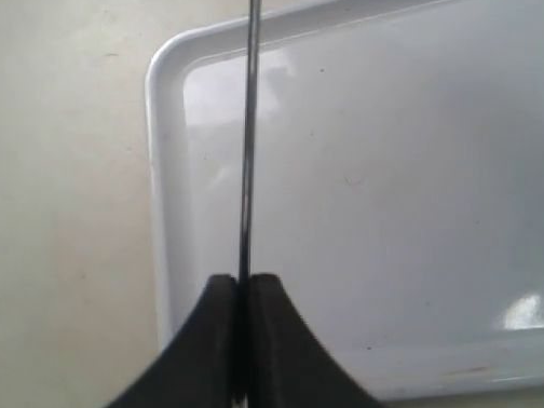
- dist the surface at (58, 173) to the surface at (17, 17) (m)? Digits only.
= 0.116
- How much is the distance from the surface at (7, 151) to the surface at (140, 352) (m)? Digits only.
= 0.147
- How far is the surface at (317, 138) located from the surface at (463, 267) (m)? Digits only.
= 0.090
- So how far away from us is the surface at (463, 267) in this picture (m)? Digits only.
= 0.240
